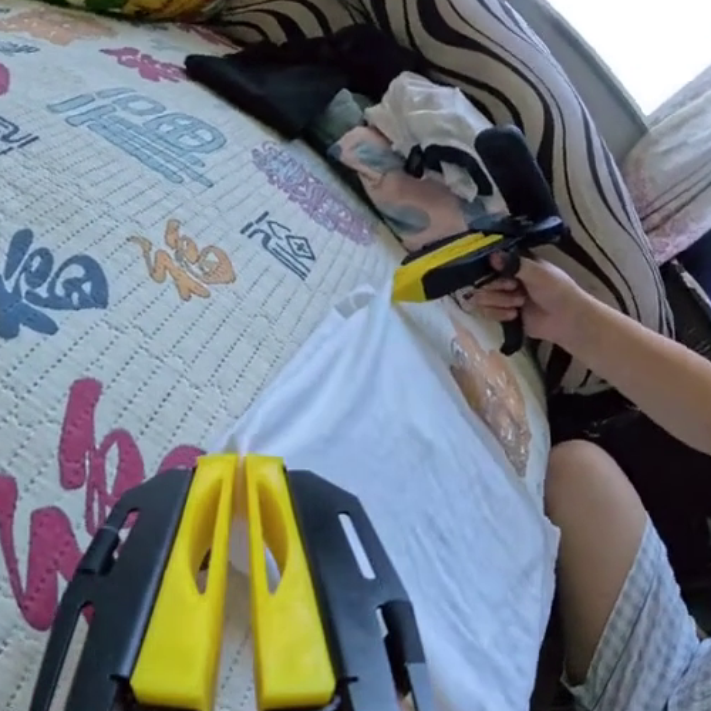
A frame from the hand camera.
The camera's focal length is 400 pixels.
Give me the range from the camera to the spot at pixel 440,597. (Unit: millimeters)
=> 248 millimeters.
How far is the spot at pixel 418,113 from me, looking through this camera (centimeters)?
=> 48.6 centimeters.
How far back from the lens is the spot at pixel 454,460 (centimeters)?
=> 34.1 centimeters.
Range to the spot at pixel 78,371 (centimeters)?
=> 16.3 centimeters.
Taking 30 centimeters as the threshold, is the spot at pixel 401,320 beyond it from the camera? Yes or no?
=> Yes.
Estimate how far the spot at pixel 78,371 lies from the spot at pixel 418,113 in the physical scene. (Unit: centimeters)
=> 50.7 centimeters.
